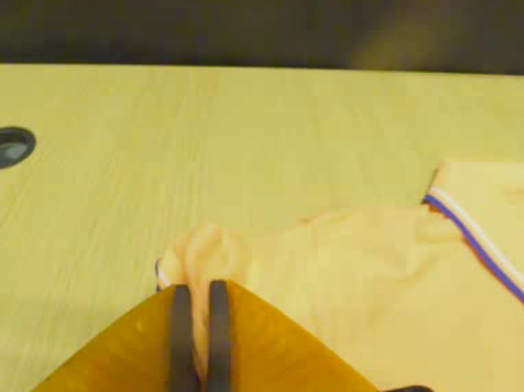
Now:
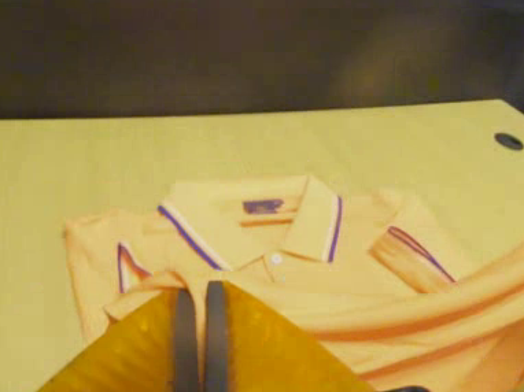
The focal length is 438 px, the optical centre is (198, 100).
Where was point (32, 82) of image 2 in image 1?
[230, 18]
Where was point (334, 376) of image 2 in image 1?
on the gripper
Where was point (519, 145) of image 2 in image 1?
out of view
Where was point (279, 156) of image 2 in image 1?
out of view
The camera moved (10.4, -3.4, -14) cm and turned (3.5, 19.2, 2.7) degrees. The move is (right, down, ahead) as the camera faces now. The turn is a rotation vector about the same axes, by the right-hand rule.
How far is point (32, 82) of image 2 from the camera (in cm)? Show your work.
Match in image 1: (230, 18)
Lens distortion: too large to triangulate
Depth ≈ 52.3 cm
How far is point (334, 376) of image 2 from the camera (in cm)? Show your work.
Match in image 1: it moves with the camera, so can't triangulate
Depth ≈ 8.5 cm
